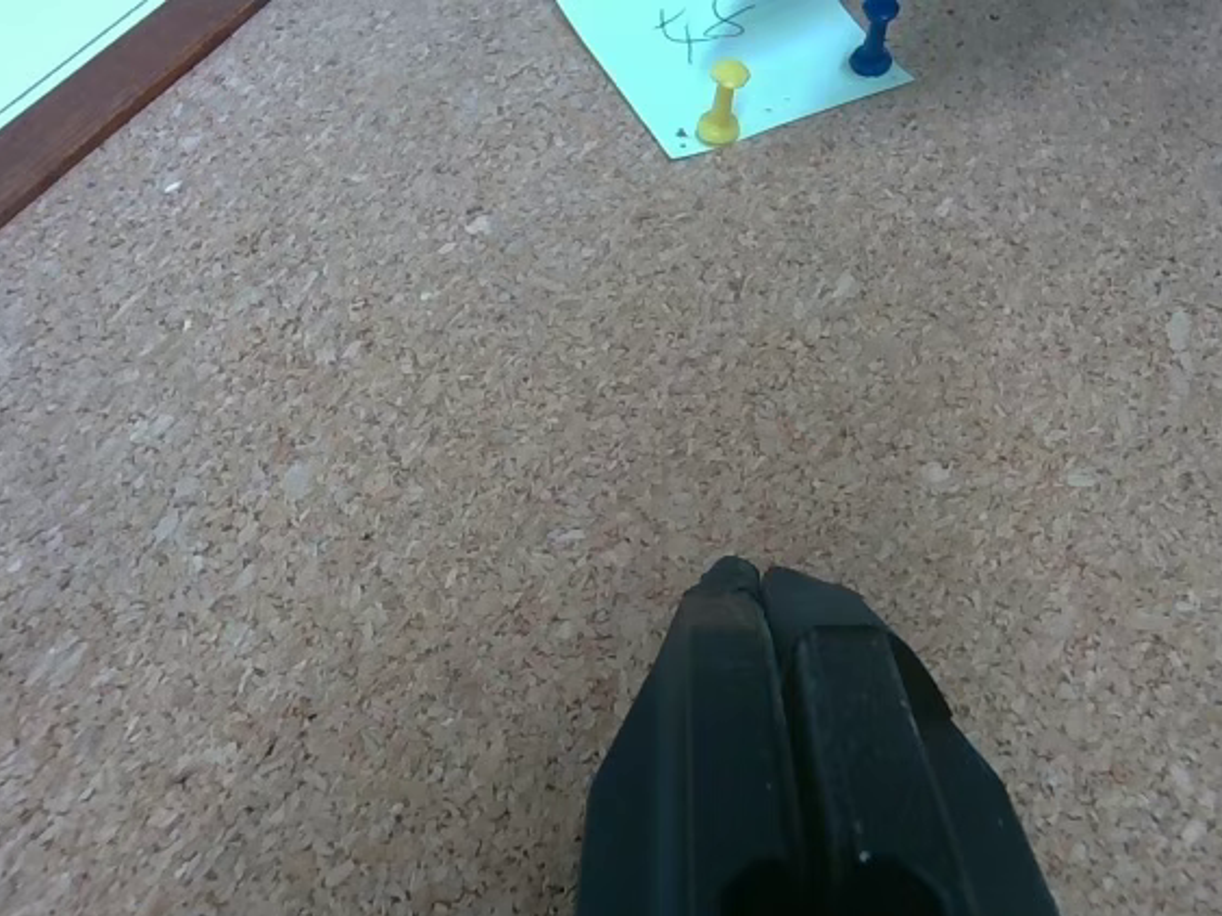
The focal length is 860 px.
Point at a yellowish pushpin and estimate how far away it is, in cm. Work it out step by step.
Location: (717, 129)
Edges: (716, 143), (729, 59)
Apparent size = sqrt((729 - 716)^2 + (143 - 59)^2) = 85 px
Physical size ≈ 1.4 cm
Distance from the camera = focal length * physical size / apparent size = 860 * 1.4 / 85 = 14.2 cm
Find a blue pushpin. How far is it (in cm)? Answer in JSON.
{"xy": [871, 59], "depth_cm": 15.7}
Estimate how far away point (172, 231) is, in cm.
14.5
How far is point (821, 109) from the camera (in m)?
0.155
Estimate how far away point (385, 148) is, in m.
0.154
